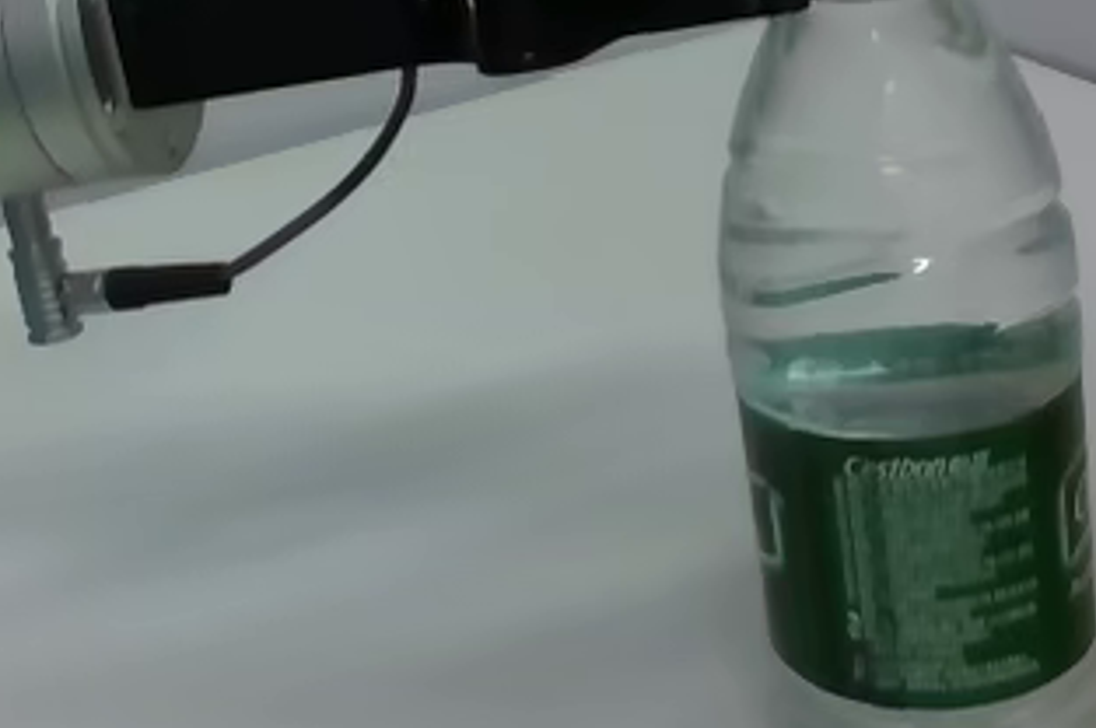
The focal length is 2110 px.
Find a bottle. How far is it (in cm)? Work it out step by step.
Position in the image: (894, 236)
Edges: (742, 409), (1078, 390)
Span in pixels = sqrt((1078 - 742)**2 + (409 - 390)**2) = 337 px
True span ~ 5.6 cm
Distance from the camera = focal length * true span / span in pixels = 2110 * 5.6 / 337 = 35.1 cm
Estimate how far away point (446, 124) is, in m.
0.821
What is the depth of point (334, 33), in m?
0.361
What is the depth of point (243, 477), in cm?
56.6
